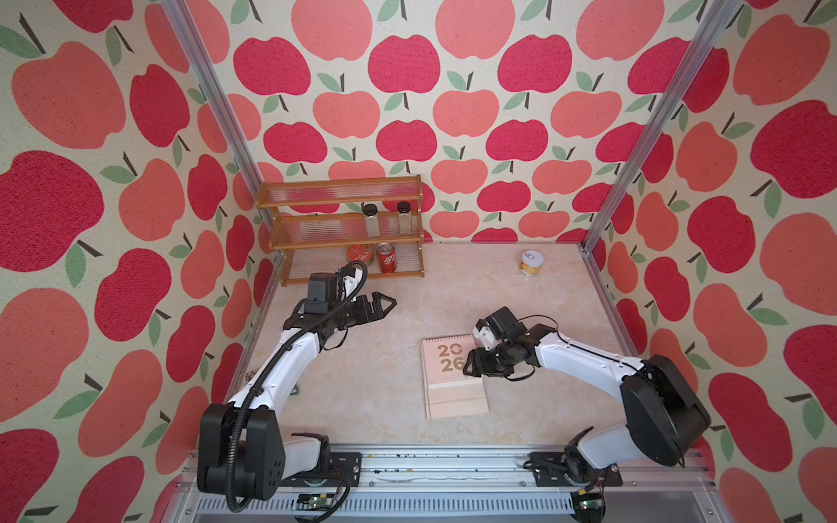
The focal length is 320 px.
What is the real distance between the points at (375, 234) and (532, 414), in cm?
68.9
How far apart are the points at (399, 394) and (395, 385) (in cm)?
2.8
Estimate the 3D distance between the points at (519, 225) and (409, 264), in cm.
44.5
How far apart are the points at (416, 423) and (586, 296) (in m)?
0.702
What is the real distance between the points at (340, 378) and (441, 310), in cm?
37.3
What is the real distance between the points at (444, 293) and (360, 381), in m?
0.395
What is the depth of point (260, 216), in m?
1.122
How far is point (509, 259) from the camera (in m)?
1.177
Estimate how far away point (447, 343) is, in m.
0.923
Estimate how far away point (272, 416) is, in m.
0.419
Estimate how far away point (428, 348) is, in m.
0.911
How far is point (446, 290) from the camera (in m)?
1.100
